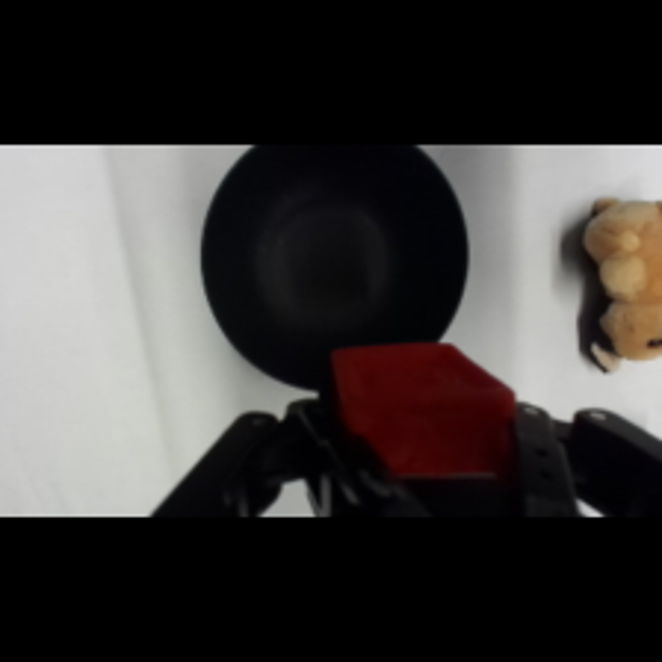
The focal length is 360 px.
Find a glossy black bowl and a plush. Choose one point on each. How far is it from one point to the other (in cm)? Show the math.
Glossy black bowl: pixel (311, 252), depth ~ 28.0 cm
Plush: pixel (625, 240), depth ~ 25.1 cm
Gap across the image ~ 22.2 cm
Depth gap = 28.0 - 25.1 = 2.9 cm
Straight-line distance = sqrt(gap across the image**2 + depth gap**2) = sqrt(22.2**2 + 2.9**2) = 22.4 cm
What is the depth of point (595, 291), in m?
0.31
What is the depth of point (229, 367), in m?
0.30
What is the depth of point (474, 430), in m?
0.11
